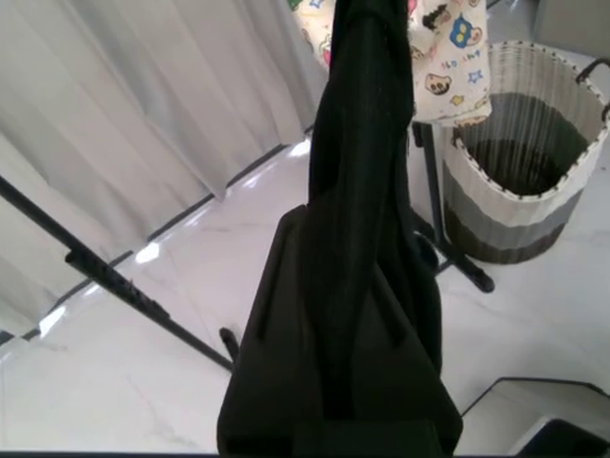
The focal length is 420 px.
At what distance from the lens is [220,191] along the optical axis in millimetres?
1763

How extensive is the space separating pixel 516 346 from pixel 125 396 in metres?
1.223

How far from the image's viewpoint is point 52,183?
4.569 ft

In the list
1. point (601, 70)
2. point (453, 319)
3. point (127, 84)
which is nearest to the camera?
point (453, 319)

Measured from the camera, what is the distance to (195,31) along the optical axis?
55.43 inches

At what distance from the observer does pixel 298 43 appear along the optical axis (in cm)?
154.6

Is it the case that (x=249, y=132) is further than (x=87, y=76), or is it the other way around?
(x=249, y=132)

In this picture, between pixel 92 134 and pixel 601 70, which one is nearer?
pixel 92 134

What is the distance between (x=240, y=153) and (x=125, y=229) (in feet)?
1.910

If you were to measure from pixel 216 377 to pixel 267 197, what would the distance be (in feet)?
2.442

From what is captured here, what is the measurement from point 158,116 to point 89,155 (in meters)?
0.289

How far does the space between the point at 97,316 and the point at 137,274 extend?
0.743 feet

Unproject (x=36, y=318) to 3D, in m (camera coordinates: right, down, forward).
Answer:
(-1.105, 0.370, 1.615)

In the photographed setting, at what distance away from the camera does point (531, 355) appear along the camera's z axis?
1107 millimetres

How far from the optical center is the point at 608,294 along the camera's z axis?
3.740ft

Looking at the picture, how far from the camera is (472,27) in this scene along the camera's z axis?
0.618 meters

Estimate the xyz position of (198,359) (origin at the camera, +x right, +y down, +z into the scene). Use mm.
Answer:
(-356, 439, 1363)

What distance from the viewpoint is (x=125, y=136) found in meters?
1.481

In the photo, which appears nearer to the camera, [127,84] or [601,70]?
[127,84]

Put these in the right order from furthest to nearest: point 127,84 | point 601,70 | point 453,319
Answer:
point 601,70, point 127,84, point 453,319

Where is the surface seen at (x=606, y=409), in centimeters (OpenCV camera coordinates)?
(54.6, 32.7, 77.5)

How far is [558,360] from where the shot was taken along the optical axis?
1084 millimetres

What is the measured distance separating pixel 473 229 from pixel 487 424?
1.675ft
